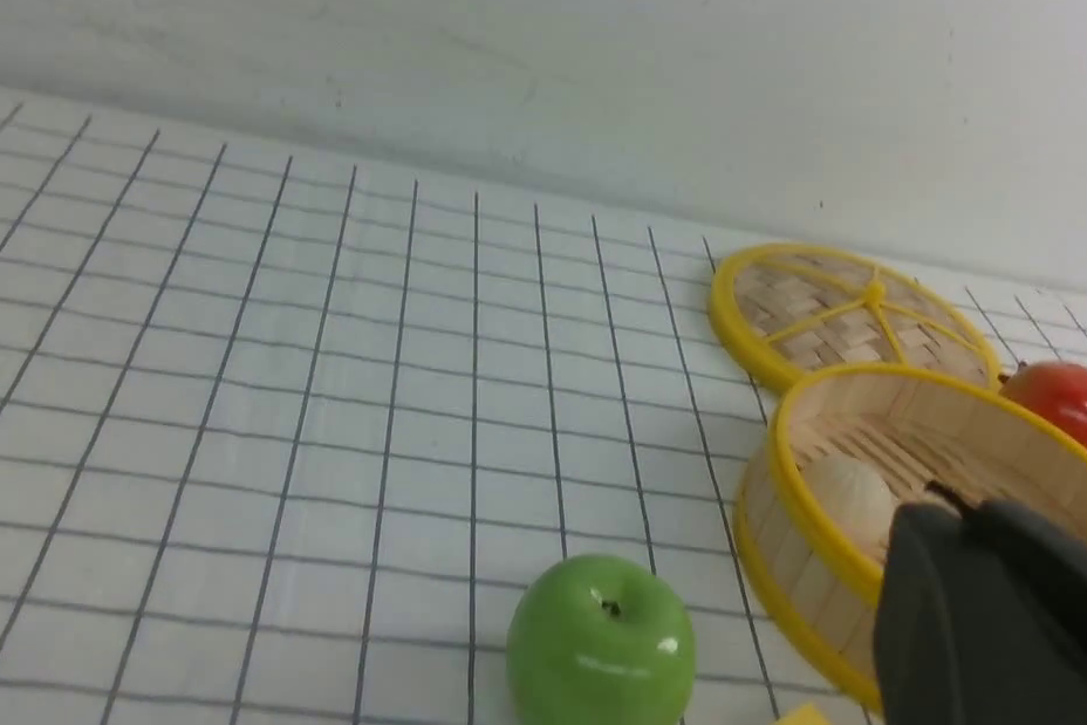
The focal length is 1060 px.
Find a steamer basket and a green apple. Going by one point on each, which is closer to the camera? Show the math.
Steamer basket: at (894, 416), depth ≈ 64.8 cm
Green apple: at (602, 629), depth ≈ 41.9 cm
Compare the depths: 41.9 < 64.8
Closer: green apple
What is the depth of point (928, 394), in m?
0.638
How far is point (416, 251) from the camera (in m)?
0.746
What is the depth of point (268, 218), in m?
0.734
